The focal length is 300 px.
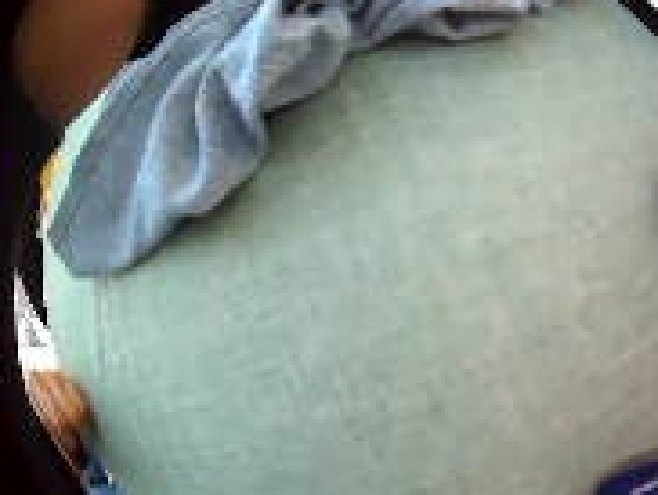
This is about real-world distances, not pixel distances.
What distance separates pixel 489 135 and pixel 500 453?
14.9 centimetres

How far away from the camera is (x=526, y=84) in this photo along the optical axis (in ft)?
0.382

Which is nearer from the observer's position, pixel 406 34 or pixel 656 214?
pixel 656 214

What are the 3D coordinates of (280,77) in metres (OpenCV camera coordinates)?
(-0.026, -0.071, 0.116)

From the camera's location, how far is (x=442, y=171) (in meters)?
0.121

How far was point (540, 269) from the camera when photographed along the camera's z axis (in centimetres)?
10.2

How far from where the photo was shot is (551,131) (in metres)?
0.109

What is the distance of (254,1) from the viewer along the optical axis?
123 mm

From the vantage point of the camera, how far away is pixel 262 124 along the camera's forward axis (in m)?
0.130

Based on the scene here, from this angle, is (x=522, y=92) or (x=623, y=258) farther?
(x=522, y=92)

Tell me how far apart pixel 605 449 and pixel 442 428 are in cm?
8.6

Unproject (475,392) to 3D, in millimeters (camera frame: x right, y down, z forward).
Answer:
(54, 62, 102)

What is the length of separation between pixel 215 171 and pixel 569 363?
0.178 meters

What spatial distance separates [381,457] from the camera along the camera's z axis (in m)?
0.109

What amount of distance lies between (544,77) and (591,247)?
0.332 ft

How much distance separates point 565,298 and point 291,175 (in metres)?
0.138

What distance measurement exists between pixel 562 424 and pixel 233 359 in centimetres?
15.2

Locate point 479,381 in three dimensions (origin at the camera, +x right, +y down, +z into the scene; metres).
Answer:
(0.056, 0.057, 0.103)

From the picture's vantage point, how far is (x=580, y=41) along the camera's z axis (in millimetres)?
110

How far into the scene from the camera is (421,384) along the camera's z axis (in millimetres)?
110

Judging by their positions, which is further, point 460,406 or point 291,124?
point 291,124
